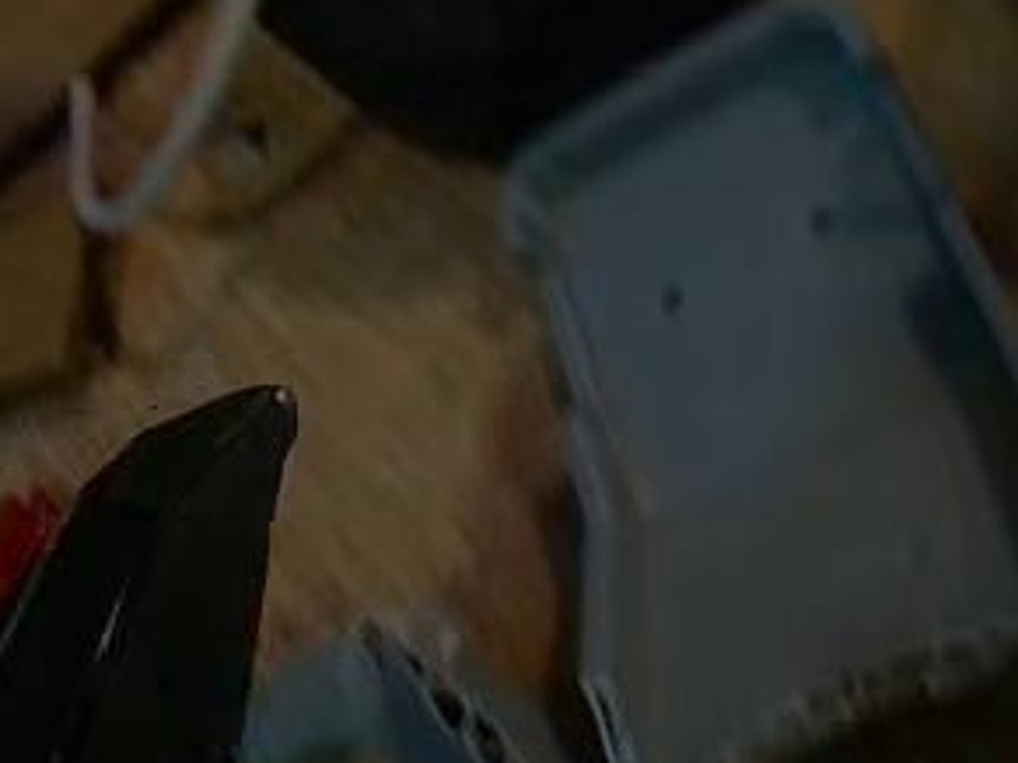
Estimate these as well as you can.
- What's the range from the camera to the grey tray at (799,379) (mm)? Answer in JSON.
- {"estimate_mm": 145}
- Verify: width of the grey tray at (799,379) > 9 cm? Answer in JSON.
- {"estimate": false}
